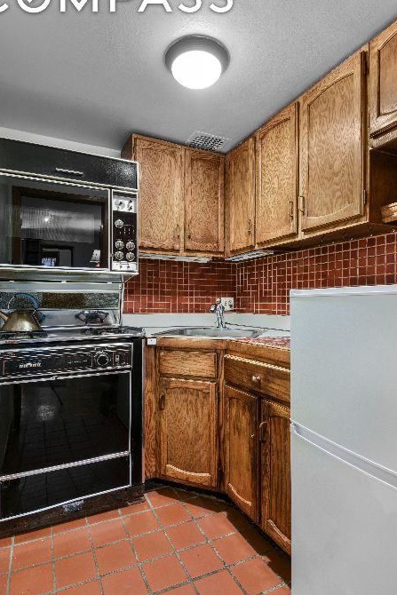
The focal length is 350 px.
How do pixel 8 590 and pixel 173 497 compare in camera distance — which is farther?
pixel 173 497

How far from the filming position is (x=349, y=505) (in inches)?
34.9

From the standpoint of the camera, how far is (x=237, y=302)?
2.88 metres

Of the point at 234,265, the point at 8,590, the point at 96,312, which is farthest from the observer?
the point at 234,265

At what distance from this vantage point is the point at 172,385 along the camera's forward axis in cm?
206

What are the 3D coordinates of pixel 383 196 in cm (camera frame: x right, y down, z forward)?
(81, -44, 157)

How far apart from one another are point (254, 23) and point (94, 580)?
2382mm

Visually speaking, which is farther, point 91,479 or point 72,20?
point 91,479

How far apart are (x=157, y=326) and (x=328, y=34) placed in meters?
1.92

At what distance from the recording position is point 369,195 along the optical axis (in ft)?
5.03

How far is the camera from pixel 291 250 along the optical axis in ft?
7.67

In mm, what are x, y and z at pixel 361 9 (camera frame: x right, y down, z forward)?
(639, -1125, 1430)

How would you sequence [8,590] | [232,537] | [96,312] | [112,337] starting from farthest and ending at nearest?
[96,312]
[112,337]
[232,537]
[8,590]

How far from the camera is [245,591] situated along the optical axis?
1325 mm

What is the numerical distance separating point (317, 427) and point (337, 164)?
1235 millimetres

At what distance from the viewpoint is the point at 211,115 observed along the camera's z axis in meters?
2.20

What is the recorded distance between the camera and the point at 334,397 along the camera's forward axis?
0.95 meters

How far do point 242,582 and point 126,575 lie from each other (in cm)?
47

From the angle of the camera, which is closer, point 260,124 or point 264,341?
point 264,341

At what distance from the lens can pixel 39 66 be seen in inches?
69.8

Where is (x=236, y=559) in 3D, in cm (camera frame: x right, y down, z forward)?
(17, 115, 149)

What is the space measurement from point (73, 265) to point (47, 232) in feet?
0.74

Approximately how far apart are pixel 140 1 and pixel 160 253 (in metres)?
1.31
